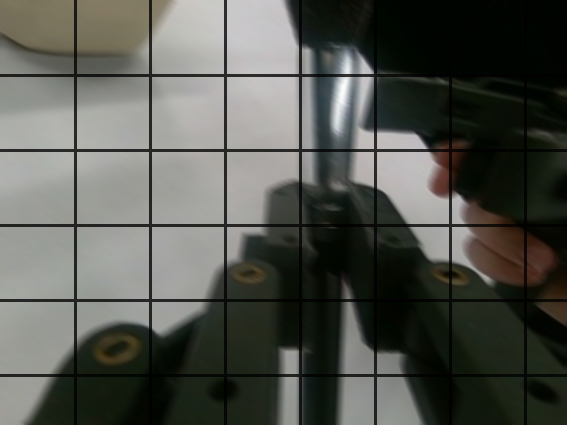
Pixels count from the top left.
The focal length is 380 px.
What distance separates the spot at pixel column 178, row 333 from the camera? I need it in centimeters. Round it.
Roughly 7 cm from the viewpoint.

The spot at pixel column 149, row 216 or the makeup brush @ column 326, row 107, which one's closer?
That's the makeup brush @ column 326, row 107.

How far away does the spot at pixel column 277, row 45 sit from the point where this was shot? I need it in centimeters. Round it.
About 34 cm from the camera.

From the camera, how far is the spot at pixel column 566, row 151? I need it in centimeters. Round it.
The camera is 9 cm from the spot at pixel column 566, row 151.

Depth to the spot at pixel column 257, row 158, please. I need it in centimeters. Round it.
26 cm.

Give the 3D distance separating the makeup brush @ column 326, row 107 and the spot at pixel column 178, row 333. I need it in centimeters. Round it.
Approximately 5 cm.

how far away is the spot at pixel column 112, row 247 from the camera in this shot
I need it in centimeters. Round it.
Roughly 16 cm from the viewpoint.

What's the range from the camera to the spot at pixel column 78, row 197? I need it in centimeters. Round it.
I'd say 17 cm.

